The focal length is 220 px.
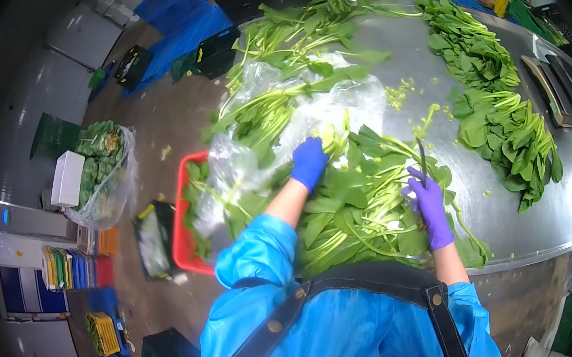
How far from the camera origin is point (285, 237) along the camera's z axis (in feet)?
1.183

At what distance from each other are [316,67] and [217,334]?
2.468 feet

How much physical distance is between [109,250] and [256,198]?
2.720 m

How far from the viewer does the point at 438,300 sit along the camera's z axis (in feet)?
0.641

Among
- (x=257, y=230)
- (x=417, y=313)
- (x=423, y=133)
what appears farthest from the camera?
(x=423, y=133)

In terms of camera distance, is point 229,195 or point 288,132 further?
point 229,195

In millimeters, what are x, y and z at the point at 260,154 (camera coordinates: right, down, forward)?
(-75, -71, 639)

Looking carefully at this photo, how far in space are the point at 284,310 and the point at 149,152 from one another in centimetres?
234.3

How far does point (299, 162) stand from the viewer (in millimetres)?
472

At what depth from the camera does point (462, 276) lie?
11.17 inches

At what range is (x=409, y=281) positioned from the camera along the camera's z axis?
239 millimetres

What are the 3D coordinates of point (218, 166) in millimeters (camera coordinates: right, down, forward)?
(-201, -38, 642)

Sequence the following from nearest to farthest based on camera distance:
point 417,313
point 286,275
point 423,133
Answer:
1. point 417,313
2. point 286,275
3. point 423,133

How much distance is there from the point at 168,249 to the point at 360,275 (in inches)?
69.10

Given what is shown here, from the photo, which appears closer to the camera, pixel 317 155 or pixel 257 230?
pixel 257 230

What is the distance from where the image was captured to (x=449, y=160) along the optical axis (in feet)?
1.577

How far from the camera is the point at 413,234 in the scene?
1.433ft

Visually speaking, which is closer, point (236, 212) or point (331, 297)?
point (331, 297)

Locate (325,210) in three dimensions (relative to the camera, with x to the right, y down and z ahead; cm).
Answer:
(9.3, 7.3, 50.9)

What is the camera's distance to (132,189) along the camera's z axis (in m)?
2.061

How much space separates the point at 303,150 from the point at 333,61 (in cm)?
38.3

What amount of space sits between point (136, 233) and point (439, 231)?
2224 mm

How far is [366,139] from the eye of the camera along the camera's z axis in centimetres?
56.1
